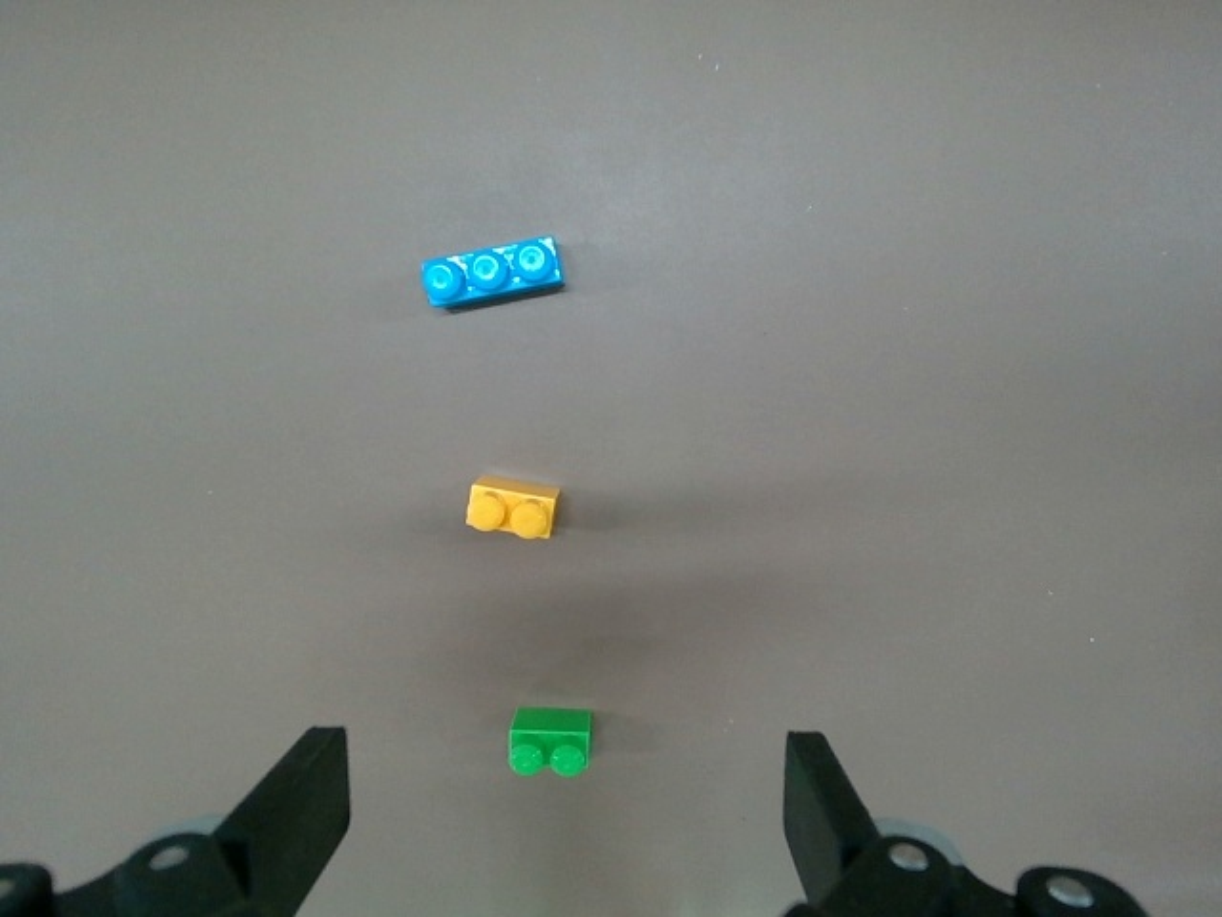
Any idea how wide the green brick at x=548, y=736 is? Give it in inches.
2

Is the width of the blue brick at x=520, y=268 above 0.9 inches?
yes

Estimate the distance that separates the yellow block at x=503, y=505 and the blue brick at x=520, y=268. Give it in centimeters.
17

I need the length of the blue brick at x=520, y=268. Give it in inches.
4

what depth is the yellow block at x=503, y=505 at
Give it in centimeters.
54

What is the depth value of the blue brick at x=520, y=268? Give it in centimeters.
51

